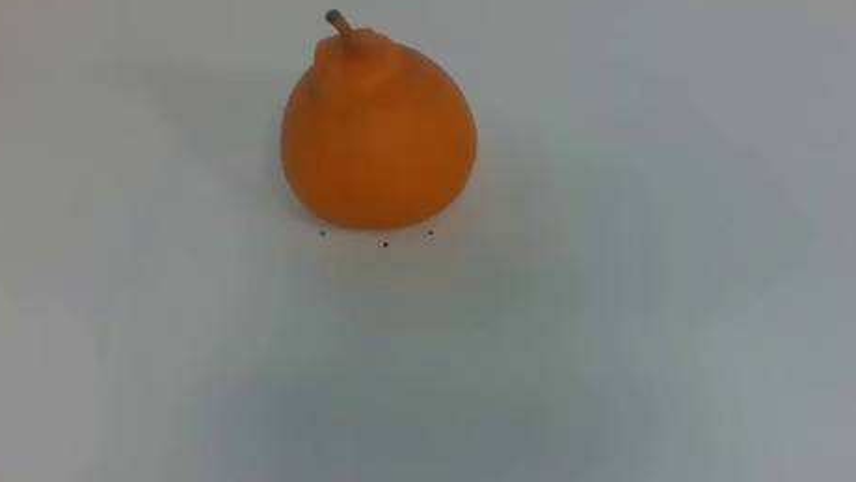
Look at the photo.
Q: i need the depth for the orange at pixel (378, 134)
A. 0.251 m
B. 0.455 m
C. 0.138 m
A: B
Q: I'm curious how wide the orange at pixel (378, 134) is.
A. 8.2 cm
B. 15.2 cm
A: A
